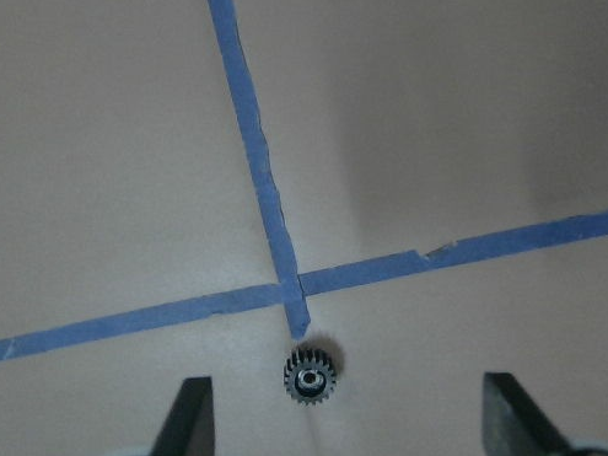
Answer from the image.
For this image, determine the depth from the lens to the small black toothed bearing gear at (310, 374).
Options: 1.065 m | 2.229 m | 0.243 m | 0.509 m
0.243 m
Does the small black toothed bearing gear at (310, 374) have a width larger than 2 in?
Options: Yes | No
No
